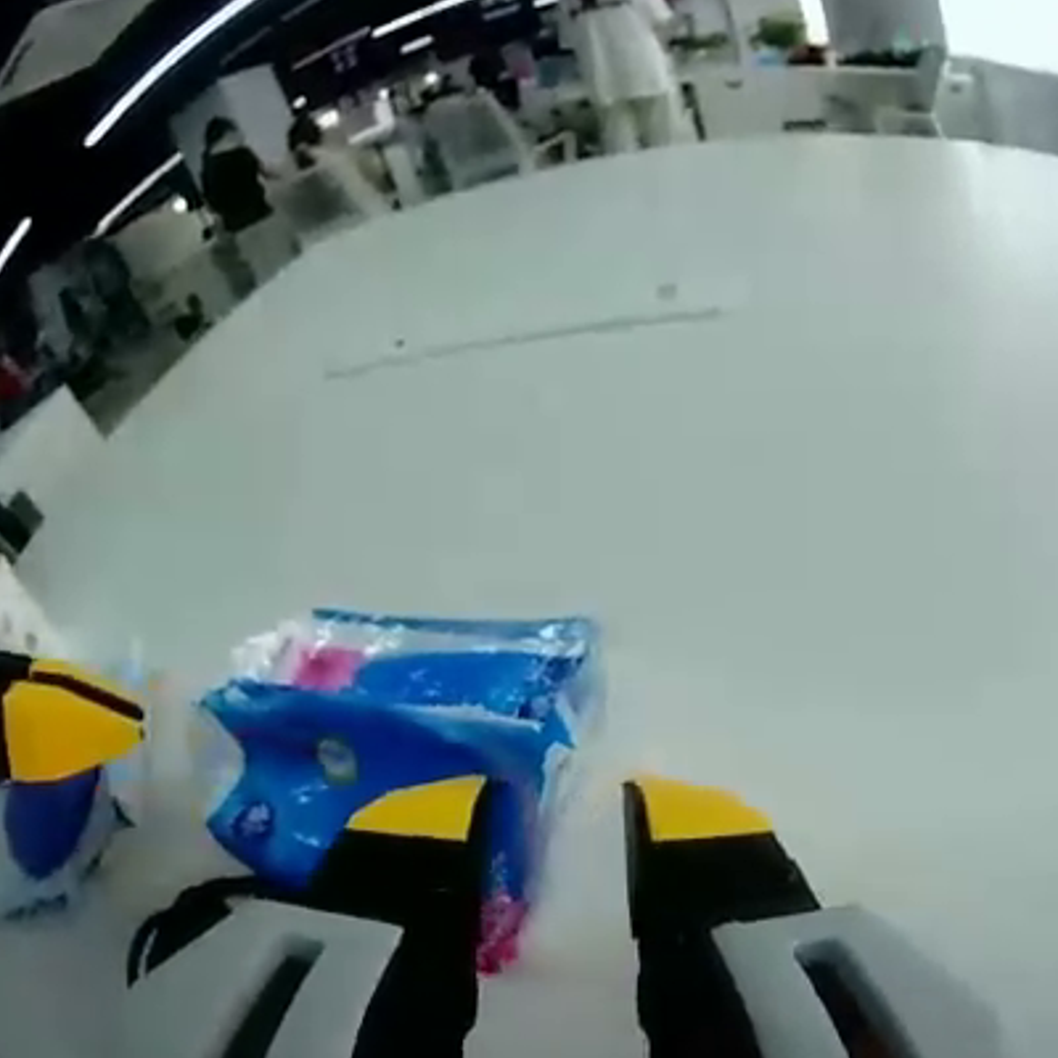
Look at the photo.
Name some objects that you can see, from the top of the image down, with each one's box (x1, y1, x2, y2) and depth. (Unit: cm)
1. white office chair: [421, 93, 537, 190], 217.8 cm
2. white office chair: [267, 151, 389, 246], 225.4 cm
3. blue plastic packet: [201, 608, 603, 971], 15.1 cm

